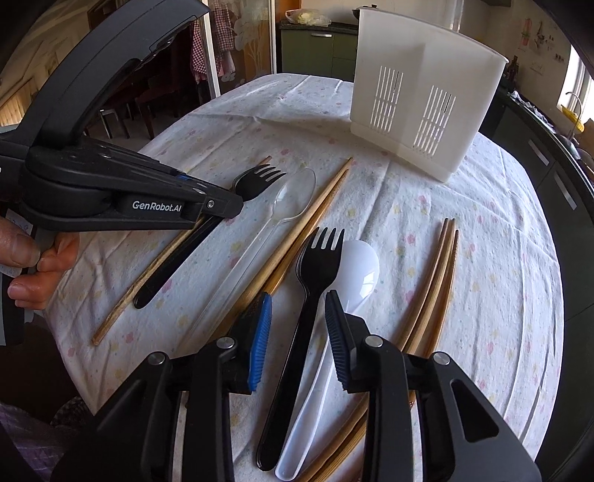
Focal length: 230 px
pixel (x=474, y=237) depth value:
165 millimeters.
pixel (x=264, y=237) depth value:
164 millimeters.
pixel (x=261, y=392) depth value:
108 millimeters.
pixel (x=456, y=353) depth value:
114 millimeters.
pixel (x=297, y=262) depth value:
150 millimeters.
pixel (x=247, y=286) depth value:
141 millimeters.
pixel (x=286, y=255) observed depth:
154 millimeters.
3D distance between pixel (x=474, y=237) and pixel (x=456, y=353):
112 millimeters.
